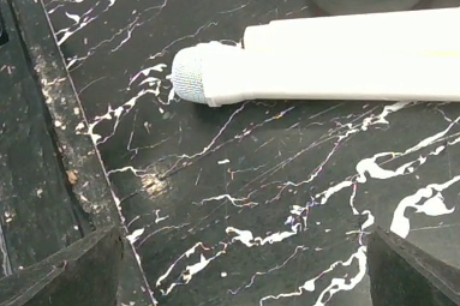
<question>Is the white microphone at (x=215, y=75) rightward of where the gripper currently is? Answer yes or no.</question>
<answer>no</answer>
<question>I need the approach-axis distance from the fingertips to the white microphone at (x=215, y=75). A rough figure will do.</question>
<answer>20 cm</answer>
